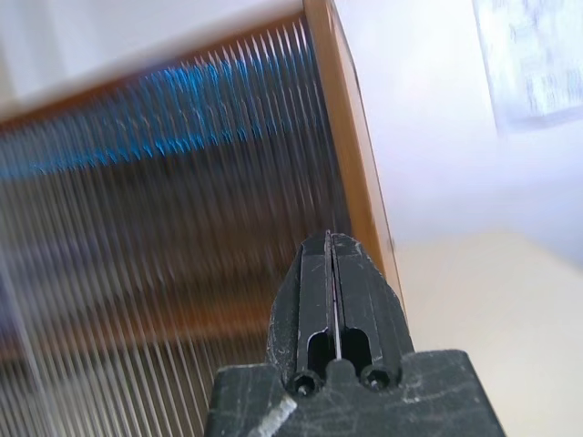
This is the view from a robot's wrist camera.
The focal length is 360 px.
Q: From where this photo was taken, how far away is the point at (285, 336)? Tell me briefly.
A: Maybe 67 millimetres.
Q: Tell me the distance from the viewpoint to the point at (315, 332). Tell me briefly.
A: Depth: 66 millimetres.
Q: depth of the point at (444, 377)
Answer in a sentence.
A: Its depth is about 55 millimetres.
Q: From the camera, how far is the point at (79, 126)? Tell me briefly.
A: Somewhere near 227 millimetres.
Q: Tell me how far into the scene the point at (336, 259) sits, measured from the camera. Tell me briefly.
A: Around 86 millimetres.
Q: depth from camera for the point at (381, 215)
Answer in a sentence.
A: I'd say 187 millimetres.
Q: How far back from the lens is the point at (300, 366)? Answer in a sentence.
A: It's 62 millimetres away.
